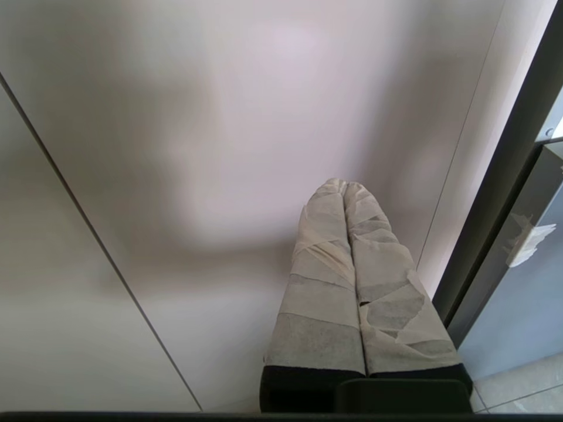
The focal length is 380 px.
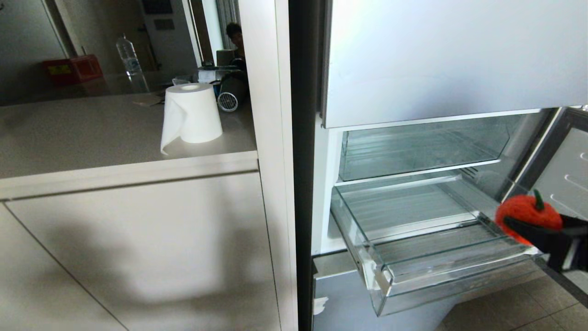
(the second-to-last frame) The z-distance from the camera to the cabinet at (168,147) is 39.9 cm.
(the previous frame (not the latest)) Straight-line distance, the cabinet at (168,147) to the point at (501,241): 52.2 cm.
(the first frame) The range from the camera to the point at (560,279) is 66.0 cm.
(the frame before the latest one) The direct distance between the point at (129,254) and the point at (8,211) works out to 13.3 cm.
